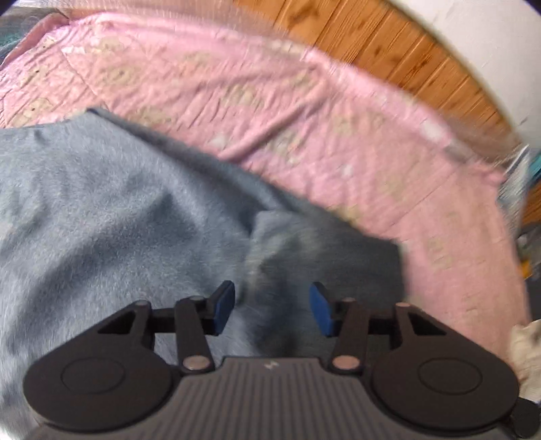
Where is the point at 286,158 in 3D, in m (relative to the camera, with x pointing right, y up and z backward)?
(0.012, 0.067, -0.231)

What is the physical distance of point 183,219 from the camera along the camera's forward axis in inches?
6.48

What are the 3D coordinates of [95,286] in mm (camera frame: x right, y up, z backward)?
(-105, -33, -118)

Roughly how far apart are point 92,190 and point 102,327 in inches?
4.74

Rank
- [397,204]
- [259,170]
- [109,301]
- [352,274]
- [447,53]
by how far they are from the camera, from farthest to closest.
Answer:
[447,53] > [397,204] > [259,170] > [352,274] > [109,301]

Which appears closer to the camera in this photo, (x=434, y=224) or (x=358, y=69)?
(x=434, y=224)

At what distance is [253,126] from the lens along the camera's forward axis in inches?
9.17

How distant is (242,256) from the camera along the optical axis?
164 mm

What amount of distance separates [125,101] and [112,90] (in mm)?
29

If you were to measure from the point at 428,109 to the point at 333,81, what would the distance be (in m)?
0.278

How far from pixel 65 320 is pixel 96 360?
99 mm

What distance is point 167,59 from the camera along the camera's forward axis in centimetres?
23.7

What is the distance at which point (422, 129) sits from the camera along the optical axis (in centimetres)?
40.8

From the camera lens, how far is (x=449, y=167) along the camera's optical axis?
393 millimetres

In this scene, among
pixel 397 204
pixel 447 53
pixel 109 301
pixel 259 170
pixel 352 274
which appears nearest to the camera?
pixel 109 301

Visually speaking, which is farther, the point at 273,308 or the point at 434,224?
the point at 434,224

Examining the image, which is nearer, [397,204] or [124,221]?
[124,221]

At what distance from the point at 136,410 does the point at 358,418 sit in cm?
4.9

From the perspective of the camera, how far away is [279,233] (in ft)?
0.583

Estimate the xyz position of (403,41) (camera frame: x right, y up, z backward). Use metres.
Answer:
(0.277, 0.397, -0.366)

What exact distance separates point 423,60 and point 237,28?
409 mm

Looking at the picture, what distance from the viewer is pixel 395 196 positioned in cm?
27.3

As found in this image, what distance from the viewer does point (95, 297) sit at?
116mm
